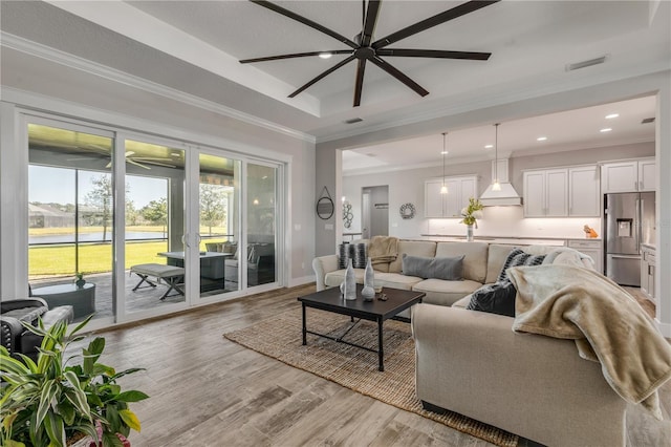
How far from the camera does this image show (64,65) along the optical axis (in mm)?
2951

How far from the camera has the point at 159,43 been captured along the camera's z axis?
2.89 m

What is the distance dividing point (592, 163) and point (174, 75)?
7.73 m

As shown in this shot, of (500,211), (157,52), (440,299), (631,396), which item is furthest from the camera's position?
(500,211)

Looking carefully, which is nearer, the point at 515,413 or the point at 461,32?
the point at 515,413

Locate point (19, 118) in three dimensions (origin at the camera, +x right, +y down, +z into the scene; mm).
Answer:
(-3084, -1028, 3002)

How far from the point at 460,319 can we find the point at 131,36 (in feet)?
11.4

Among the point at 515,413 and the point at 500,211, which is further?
the point at 500,211

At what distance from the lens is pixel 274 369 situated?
2.57 m

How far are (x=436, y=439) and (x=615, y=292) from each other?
1218 millimetres

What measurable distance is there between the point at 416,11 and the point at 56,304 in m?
4.69

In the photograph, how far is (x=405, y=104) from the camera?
423 centimetres

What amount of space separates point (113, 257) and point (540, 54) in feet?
17.3

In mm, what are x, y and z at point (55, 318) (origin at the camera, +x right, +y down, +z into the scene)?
(-2184, 739, 2396)

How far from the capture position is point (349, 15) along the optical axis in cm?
282

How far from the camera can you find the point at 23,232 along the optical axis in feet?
9.98

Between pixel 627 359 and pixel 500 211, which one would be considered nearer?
pixel 627 359

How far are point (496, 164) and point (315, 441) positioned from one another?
7.23m

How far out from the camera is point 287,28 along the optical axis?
300 cm

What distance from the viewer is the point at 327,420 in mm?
1929

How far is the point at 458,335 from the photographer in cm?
180

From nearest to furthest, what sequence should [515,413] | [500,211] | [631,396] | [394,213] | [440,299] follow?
1. [631,396]
2. [515,413]
3. [440,299]
4. [500,211]
5. [394,213]

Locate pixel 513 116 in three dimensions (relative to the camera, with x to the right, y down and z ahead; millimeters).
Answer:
(2312, -1385, 4004)
